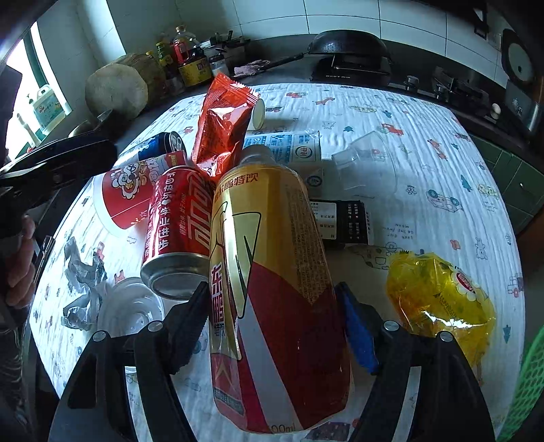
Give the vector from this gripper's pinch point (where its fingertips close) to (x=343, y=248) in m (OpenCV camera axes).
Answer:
(0.059, -0.022, 0.038)

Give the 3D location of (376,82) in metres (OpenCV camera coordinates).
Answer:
(0.295, -0.419, 0.421)

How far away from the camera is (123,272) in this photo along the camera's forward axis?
0.651 feet

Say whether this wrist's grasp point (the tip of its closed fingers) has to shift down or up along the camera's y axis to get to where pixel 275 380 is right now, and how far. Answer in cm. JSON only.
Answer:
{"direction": "down", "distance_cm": 1.9}

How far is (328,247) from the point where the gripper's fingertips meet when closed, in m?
0.061

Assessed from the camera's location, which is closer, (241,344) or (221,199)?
(241,344)

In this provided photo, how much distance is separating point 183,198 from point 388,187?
201 mm

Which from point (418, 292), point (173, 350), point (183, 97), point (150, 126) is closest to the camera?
point (173, 350)

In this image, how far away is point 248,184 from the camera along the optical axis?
0.366 feet

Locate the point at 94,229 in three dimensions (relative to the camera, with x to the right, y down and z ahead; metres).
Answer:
(-0.296, -0.003, 0.259)

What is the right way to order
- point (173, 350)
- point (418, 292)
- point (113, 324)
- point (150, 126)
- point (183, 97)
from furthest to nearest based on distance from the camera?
1. point (183, 97)
2. point (150, 126)
3. point (113, 324)
4. point (418, 292)
5. point (173, 350)

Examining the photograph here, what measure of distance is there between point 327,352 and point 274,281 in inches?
1.53

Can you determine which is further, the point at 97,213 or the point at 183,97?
the point at 183,97

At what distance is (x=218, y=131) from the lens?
14.4 cm

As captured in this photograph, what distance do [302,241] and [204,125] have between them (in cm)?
12.3

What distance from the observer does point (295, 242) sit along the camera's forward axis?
9.8 centimetres

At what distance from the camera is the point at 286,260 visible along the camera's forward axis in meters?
0.091

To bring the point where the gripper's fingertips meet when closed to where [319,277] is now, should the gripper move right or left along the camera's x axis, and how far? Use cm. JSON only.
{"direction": "right", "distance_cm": 2.2}

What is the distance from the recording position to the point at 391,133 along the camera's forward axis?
25.0 centimetres

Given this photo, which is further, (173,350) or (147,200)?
(147,200)

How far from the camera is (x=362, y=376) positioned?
0.111 metres

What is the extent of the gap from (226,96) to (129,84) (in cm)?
74.0

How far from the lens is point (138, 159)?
0.745ft

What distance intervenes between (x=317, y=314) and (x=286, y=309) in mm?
15

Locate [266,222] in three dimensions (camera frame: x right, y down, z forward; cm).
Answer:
(-0.2, -0.4, 9.9)

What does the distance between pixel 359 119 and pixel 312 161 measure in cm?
19.1

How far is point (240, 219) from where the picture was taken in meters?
0.103
